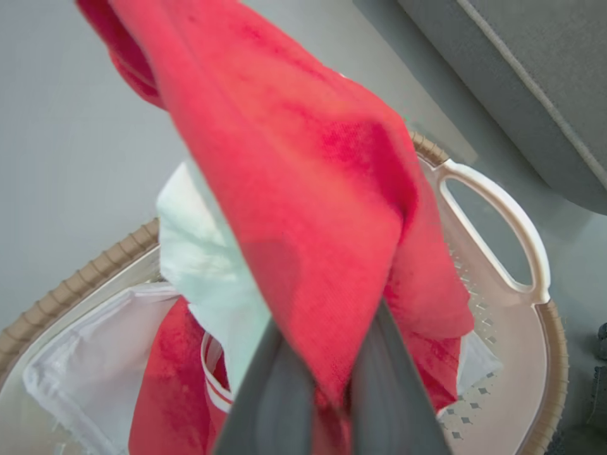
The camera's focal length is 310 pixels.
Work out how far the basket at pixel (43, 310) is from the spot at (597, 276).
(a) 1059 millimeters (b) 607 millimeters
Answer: b
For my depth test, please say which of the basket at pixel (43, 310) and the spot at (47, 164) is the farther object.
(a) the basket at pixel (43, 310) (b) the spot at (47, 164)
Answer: b
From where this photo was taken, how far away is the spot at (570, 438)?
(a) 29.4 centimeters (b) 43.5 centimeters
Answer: a
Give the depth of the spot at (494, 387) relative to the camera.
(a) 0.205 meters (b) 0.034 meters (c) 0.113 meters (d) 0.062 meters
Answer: a
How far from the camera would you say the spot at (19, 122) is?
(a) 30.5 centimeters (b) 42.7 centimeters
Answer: a
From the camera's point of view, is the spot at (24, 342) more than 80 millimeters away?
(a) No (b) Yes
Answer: b
